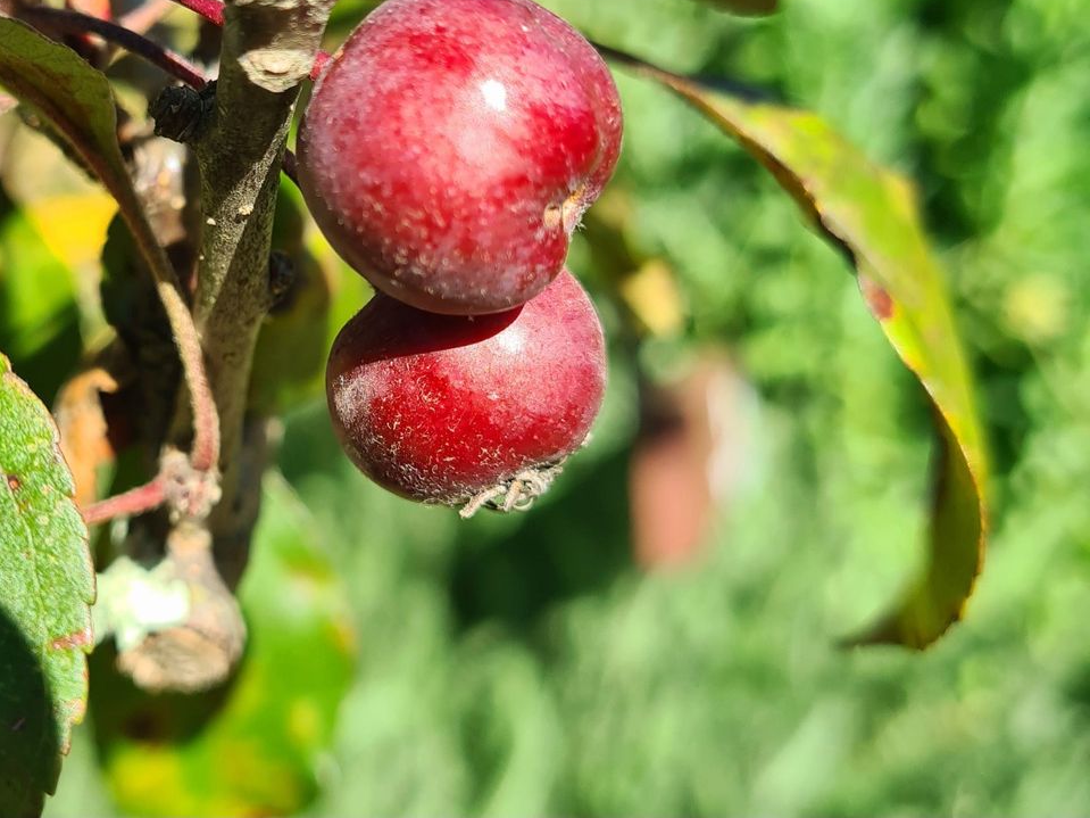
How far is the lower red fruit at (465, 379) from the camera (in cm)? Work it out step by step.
Opposite edges: (325, 384), (606, 384)
Actual size ≈ 2.5 cm
Size in pixels = 606 - 325 = 281 px
Focal length ≈ 1760 px
Distance from the camera = focal length × actual size / size in pixels = 1760 × 2.5 / 281 = 15.7 cm
